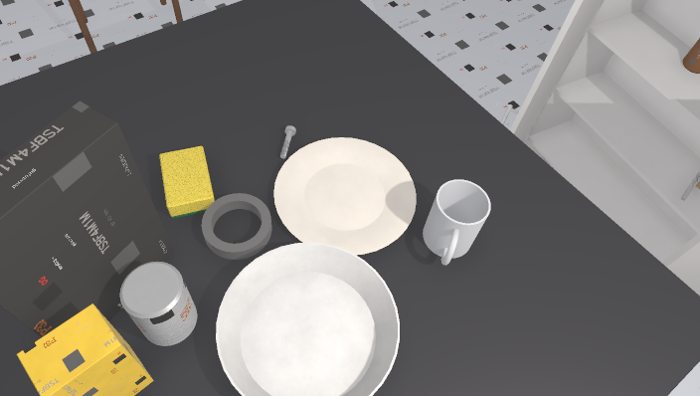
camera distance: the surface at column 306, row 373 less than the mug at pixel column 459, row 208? yes
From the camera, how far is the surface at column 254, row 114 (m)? 0.92 meters or so.
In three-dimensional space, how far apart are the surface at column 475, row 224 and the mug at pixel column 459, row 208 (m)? Close to 0.10 meters.
